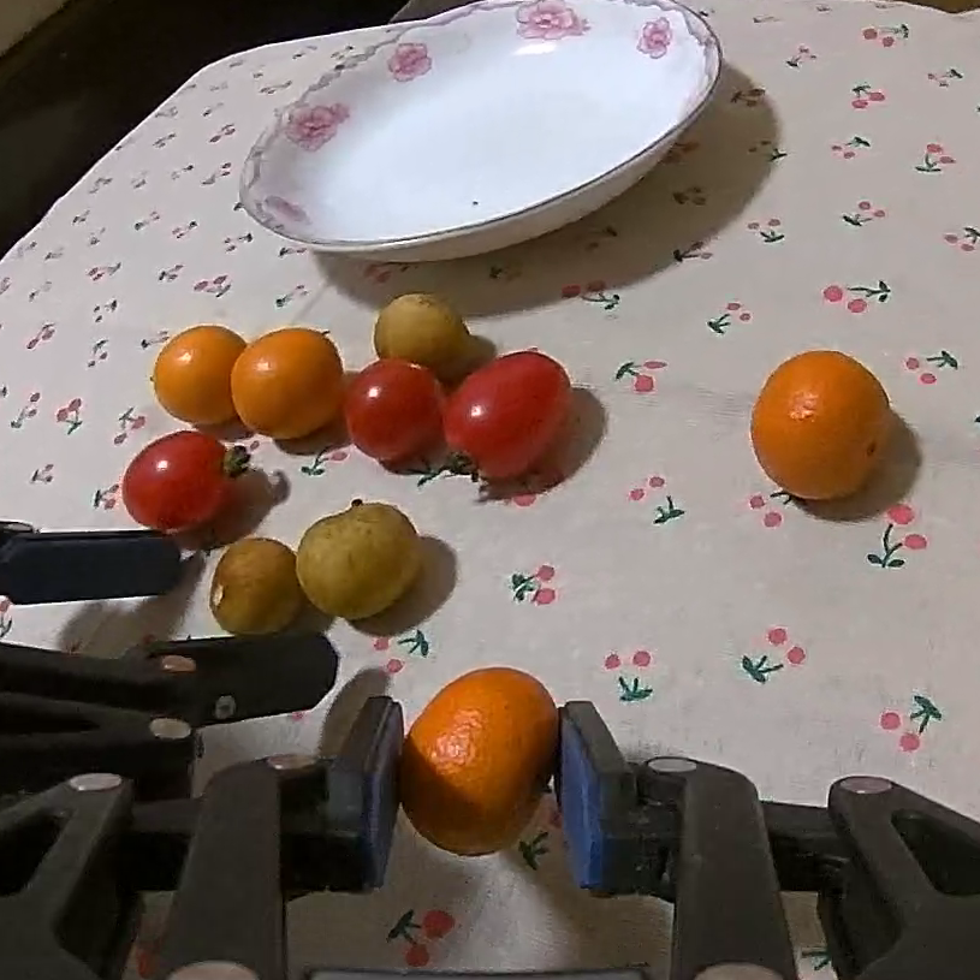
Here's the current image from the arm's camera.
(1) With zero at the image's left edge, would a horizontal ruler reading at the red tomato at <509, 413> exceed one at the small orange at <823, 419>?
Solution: no
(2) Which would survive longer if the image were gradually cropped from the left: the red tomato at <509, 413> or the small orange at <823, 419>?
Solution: the small orange
